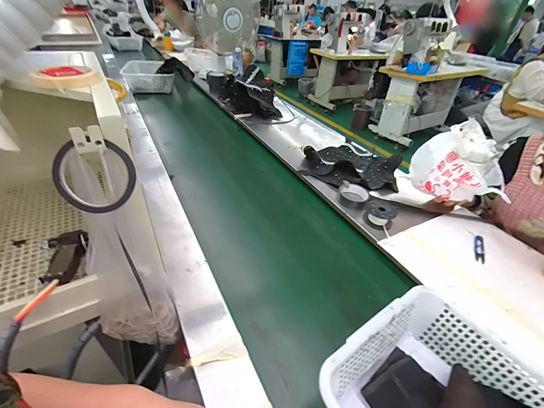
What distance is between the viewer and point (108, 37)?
2.170 meters

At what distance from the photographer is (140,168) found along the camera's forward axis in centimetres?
86.4

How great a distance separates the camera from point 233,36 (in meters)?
1.702

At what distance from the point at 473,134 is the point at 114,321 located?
37.33 inches

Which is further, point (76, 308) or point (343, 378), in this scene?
point (76, 308)

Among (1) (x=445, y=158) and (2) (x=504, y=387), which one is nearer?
(2) (x=504, y=387)

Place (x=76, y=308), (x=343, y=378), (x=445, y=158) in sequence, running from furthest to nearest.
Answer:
(x=445, y=158) → (x=76, y=308) → (x=343, y=378)

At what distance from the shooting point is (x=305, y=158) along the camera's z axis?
1.035m

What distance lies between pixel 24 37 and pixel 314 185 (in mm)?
744

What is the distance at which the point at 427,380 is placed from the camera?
1.495 feet

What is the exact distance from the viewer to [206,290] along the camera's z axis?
1.736 feet

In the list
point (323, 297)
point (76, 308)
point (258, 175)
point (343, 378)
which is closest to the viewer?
point (343, 378)

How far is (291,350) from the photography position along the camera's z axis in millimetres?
539

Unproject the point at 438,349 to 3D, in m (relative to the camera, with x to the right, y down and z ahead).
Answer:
(0.310, 0.270, 0.486)

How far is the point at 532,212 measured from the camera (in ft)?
2.355

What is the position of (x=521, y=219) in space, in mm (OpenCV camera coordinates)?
(715, 45, 745)

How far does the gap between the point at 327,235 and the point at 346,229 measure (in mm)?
88

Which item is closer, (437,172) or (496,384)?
(496,384)

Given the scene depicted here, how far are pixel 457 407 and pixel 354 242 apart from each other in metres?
0.406

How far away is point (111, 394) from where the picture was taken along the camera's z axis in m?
0.300

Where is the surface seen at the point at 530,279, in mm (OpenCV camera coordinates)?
(617, 181, 622)

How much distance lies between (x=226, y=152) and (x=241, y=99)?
36.7 cm

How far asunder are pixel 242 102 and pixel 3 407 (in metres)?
1.299
